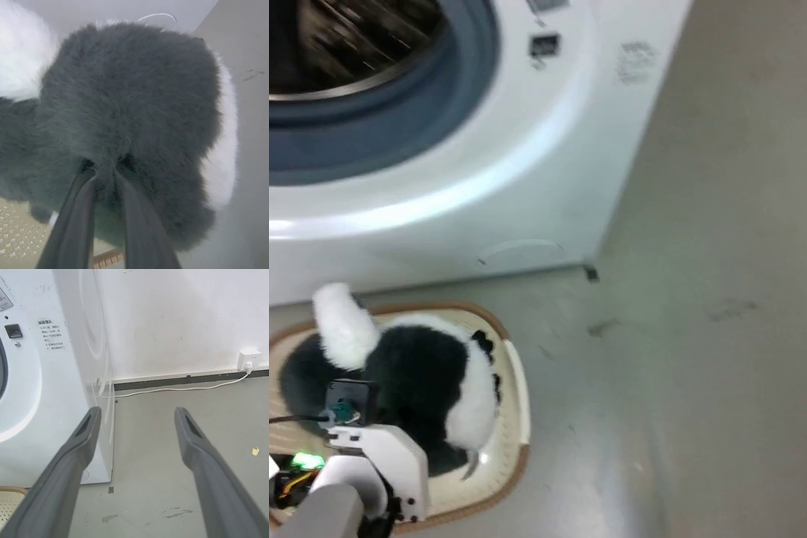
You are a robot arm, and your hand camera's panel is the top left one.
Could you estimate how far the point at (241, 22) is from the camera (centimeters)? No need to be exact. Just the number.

55

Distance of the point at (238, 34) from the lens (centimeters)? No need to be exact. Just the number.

54

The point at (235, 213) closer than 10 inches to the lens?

no

